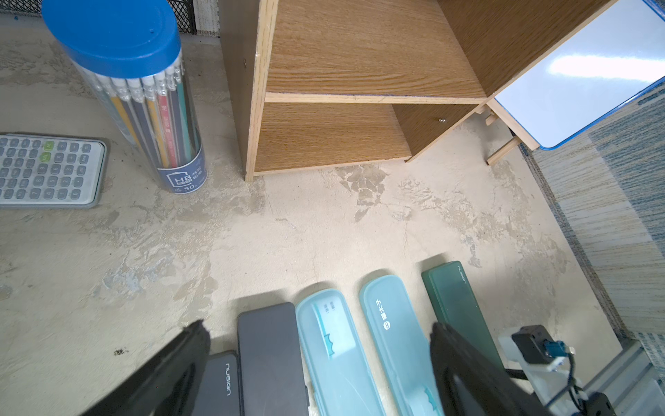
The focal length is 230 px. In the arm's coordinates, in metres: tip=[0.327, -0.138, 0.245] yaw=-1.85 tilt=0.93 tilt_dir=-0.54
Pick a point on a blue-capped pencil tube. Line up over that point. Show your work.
Blue-capped pencil tube: at (137, 108)
Where the gripper would land: (265, 321)
Error right in the picture ≈ -0.120 m
Error up in the picture ≈ 0.137 m
Picture right, in the arm's axes = (cos(yaw), sin(yaw)) = (cos(-1.85), sin(-1.85)) = (-0.276, -0.961)
Picture up, in the arm's axes = (-sin(yaw), cos(yaw)) = (0.961, -0.276)
Move = error right × picture right + error up × picture up = -0.120 × (-0.276, -0.961) + 0.137 × (0.961, -0.276) = (0.165, 0.078) m
New position = tip + move = (0.327, -0.138) + (0.165, 0.078) = (0.492, -0.060) m
Length of the move = √(0.165² + 0.078²) = 0.183 m
Already lined up (within 0.02 m)? 0.183 ≥ 0.02, so no
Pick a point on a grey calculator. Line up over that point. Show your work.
Grey calculator: at (46, 169)
Where the gripper would land: (265, 321)
Error right in the picture ≈ -0.257 m
Error up in the picture ≈ 0.148 m
Picture right, in the arm's axes = (cos(yaw), sin(yaw)) = (cos(-1.85), sin(-1.85)) = (-0.276, -0.961)
Picture up, in the arm's axes = (-sin(yaw), cos(yaw)) = (0.961, -0.276)
Move = error right × picture right + error up × picture up = -0.257 × (-0.276, -0.961) + 0.148 × (0.961, -0.276) = (0.213, 0.206) m
New position = tip + move = (0.327, -0.138) + (0.213, 0.206) = (0.540, 0.068) m
Length of the move = √(0.213² + 0.206²) = 0.296 m
Already lined up (within 0.02 m)? 0.296 ≥ 0.02, so no
